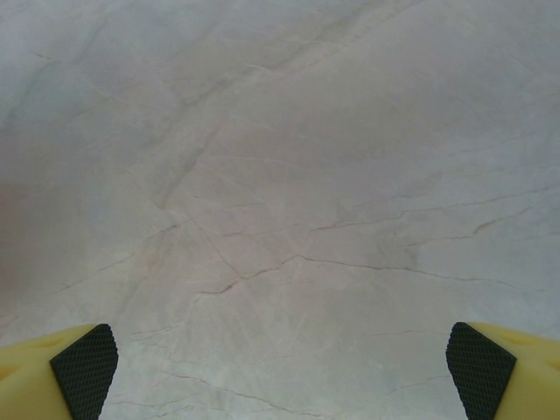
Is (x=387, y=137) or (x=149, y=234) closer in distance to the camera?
(x=387, y=137)

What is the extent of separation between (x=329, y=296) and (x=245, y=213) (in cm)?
6.8

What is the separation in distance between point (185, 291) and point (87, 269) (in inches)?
3.18

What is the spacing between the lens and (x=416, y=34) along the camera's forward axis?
0.618 ft

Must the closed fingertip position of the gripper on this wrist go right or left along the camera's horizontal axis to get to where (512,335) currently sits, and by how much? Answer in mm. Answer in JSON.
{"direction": "right", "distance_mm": 54}

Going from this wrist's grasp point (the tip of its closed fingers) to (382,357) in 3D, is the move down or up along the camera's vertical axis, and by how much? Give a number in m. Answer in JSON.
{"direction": "down", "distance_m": 0.039}

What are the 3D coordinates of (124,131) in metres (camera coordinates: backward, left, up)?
(-0.244, 0.108, 0.057)

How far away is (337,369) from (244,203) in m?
0.10

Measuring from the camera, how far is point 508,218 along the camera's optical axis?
16.4cm

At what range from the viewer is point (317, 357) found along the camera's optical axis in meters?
0.18

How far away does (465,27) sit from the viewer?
181 mm

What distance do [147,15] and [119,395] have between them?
0.27 meters

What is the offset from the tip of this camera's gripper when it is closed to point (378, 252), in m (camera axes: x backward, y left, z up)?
(-0.087, -0.052, 0.013)

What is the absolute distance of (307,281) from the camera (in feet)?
0.62

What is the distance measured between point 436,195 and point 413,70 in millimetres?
70

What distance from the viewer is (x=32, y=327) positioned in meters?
0.25

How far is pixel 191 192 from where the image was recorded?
0.724 feet

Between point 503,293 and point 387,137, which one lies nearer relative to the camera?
point 503,293

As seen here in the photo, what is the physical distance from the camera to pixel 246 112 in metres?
0.21

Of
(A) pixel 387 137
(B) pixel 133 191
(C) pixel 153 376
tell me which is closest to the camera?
(A) pixel 387 137

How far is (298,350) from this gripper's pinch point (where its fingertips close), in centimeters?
10.3

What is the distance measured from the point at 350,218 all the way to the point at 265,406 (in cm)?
11.4

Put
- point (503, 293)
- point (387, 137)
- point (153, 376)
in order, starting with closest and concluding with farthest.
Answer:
point (503, 293)
point (387, 137)
point (153, 376)

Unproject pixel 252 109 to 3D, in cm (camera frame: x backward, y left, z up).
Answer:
(-21.4, 1.5, 6.3)

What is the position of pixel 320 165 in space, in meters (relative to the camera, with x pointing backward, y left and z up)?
(-0.196, -0.026, 0.026)

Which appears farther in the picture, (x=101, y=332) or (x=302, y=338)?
(x=302, y=338)

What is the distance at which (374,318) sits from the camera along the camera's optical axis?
0.580ft
